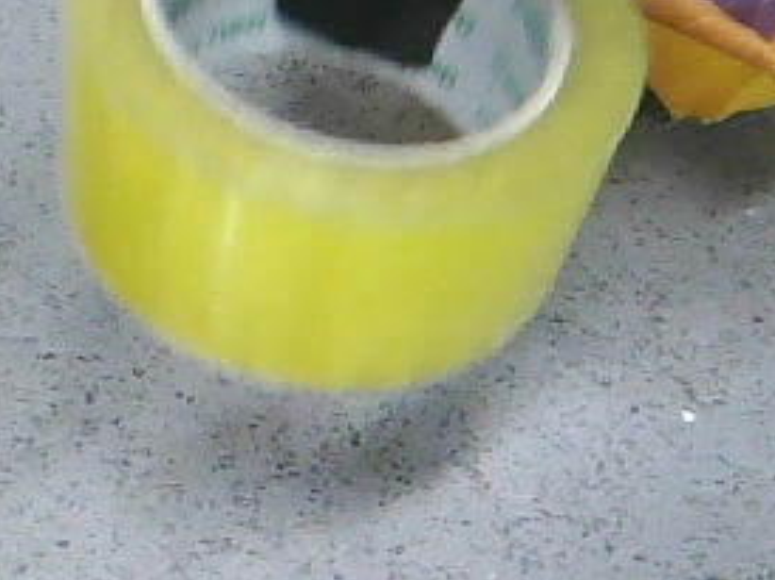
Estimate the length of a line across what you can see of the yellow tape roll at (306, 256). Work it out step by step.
Physical span ≈ 10.2 cm
Edge pixels: (68, 17), (584, 213)
Span in pixels = √((584 − 68)² + (213 − 17)²) = 552 px
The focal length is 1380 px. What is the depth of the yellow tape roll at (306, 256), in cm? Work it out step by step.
Distance from the camera = focal length × physical span / span in pixels = 1380 × 10.2 / 552 = 25.5 cm
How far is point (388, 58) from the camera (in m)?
0.28
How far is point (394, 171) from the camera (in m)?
0.24
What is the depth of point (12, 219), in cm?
39.4
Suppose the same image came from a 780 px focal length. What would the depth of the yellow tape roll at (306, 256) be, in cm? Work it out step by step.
Distance from the camera = focal length × physical span / span in pixels = 780 × 10.2 / 552 = 14.4 cm
